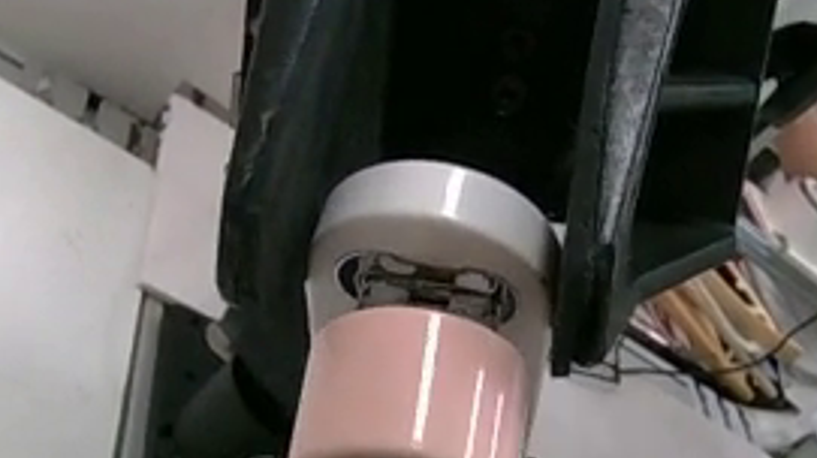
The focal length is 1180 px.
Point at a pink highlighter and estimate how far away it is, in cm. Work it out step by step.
Pixel: (432, 263)
Edges: (304, 386), (532, 413)
Apparent size = √((532 - 304)² + (413 - 386)²) = 230 px
Actual size ≈ 2.3 cm
Distance = focal length · actual size / apparent size = 1180 · 2.3 / 230 = 11.8 cm
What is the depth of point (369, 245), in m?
0.117
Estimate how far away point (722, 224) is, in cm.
17.3
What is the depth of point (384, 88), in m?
0.172
